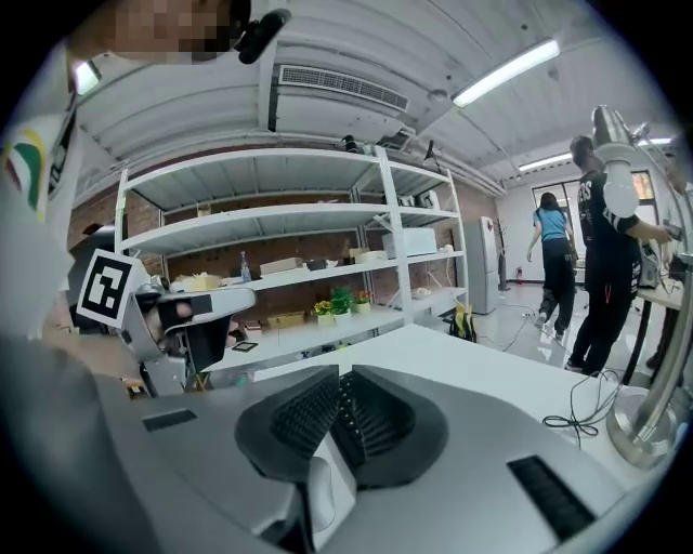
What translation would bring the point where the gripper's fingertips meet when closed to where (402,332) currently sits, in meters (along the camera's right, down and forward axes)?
(0.232, 0.142, 0.487)

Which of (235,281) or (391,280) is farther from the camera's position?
(391,280)

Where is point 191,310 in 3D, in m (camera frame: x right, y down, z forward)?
(-0.158, 0.029, 0.133)

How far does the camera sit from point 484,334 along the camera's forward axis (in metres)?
1.696

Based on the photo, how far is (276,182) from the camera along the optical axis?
125.8 centimetres

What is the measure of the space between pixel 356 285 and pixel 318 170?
121.4 cm

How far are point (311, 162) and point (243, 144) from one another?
1053 millimetres

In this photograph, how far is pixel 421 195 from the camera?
58.69 inches

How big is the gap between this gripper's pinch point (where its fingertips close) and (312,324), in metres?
1.284

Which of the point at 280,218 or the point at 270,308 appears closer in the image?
the point at 280,218

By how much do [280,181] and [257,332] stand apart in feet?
4.227

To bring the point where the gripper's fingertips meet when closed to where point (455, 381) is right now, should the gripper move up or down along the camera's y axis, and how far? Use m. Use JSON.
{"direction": "down", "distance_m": 0.171}

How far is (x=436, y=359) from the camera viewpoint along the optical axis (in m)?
0.390

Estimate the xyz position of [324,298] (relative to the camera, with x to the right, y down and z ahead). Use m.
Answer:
(-0.200, 0.171, 1.712)

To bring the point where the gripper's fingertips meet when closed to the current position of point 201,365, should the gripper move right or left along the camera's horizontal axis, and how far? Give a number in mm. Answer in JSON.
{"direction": "left", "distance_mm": 187}

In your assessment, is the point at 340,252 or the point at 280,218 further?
the point at 340,252

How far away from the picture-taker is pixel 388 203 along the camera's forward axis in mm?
1204

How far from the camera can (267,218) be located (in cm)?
96.7

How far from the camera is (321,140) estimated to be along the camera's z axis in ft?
4.961

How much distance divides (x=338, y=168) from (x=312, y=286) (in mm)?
1125

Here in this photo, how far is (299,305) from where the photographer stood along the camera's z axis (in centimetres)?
161.5

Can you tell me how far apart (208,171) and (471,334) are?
2.672m

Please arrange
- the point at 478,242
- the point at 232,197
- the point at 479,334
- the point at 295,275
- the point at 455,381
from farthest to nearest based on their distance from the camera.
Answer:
1. the point at 478,242
2. the point at 479,334
3. the point at 232,197
4. the point at 295,275
5. the point at 455,381

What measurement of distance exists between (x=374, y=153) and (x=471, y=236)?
2.080m

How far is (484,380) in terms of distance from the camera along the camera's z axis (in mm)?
263

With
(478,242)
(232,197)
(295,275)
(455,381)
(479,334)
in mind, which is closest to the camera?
(455,381)

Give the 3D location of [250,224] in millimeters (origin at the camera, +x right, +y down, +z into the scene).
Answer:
(-631, -392, 1001)
